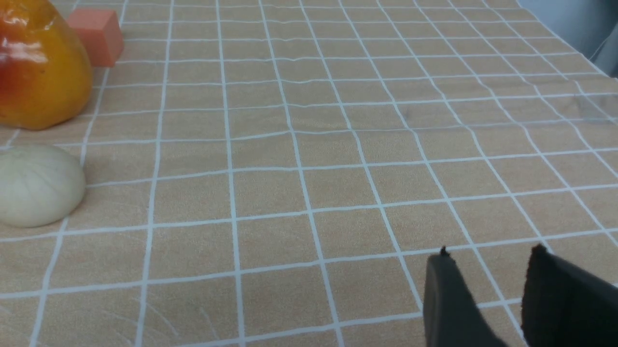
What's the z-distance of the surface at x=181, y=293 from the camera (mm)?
about 233 millimetres
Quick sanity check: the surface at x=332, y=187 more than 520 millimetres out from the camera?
no
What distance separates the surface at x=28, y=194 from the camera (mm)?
about 238 millimetres
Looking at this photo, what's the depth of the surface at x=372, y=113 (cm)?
about 36.7 centimetres
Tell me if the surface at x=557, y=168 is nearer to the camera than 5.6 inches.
no
